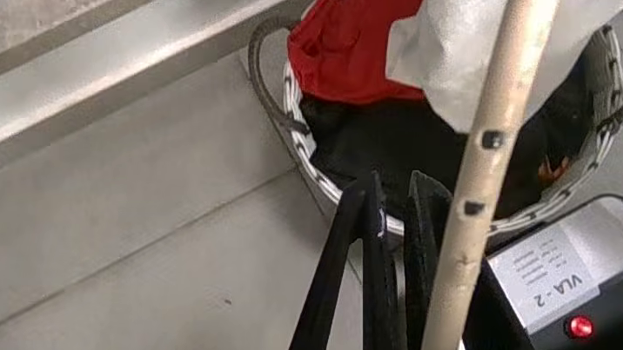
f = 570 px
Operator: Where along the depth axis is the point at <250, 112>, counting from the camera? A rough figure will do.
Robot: 99 cm.
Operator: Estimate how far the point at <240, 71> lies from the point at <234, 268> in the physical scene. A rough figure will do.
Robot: 34 cm.
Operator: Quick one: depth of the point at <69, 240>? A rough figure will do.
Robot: 96 cm.
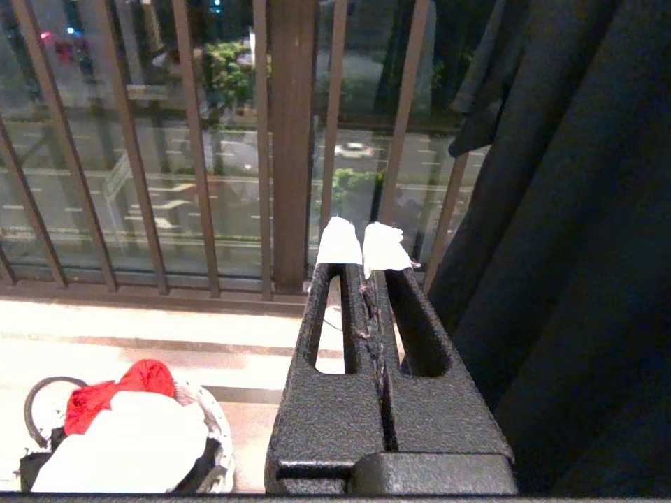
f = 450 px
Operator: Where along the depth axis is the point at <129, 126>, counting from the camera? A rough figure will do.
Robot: 84 cm.
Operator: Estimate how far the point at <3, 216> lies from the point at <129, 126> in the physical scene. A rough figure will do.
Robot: 41 cm.
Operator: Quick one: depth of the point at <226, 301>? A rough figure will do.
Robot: 112 cm.
